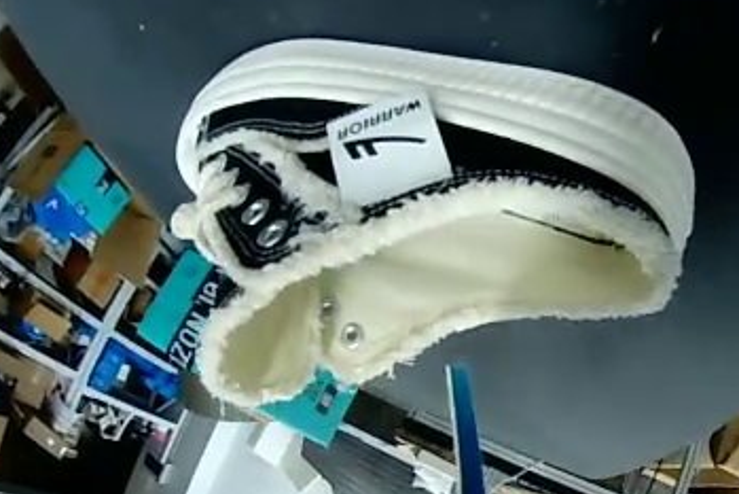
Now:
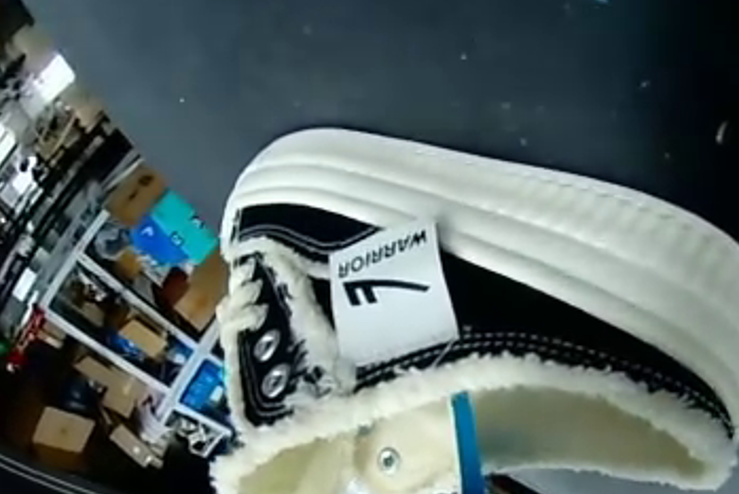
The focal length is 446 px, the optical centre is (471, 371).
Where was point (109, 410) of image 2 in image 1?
[20, 403]
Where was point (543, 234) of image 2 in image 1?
[516, 104]
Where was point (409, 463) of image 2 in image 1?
[372, 335]
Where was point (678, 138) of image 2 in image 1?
[622, 39]
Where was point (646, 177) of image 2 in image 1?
[596, 70]
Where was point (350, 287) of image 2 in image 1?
[350, 145]
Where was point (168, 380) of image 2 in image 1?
[74, 364]
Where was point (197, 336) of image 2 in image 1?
[101, 313]
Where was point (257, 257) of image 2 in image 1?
[230, 151]
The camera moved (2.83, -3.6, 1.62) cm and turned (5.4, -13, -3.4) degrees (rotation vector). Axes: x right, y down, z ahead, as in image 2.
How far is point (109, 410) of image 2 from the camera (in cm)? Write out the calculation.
Match in image 1: (20, 403)
Lens distortion: too large to triangulate
Depth ≈ 242.7 cm
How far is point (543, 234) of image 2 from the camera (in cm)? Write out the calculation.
Match in image 1: (516, 104)
Lens distortion: too large to triangulate
Depth ≈ 10.4 cm
